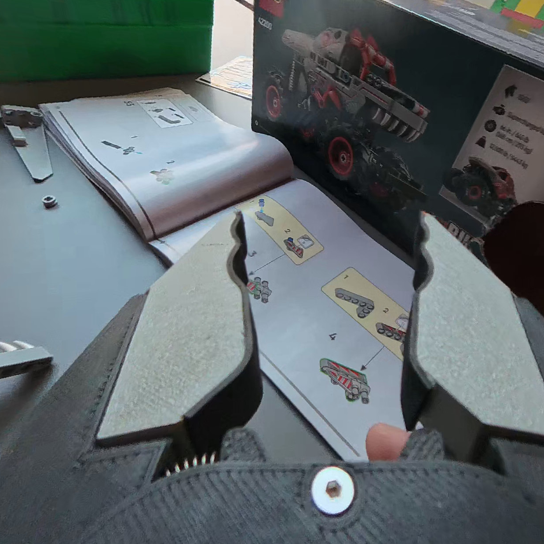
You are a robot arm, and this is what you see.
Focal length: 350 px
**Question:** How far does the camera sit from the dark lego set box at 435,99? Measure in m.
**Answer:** 0.179

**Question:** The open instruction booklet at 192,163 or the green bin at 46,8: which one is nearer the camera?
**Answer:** open instruction booklet

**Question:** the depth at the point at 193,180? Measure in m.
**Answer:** 0.254

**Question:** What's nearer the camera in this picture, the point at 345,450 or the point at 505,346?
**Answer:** point at 505,346

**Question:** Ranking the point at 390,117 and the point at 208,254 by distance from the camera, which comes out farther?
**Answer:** point at 390,117

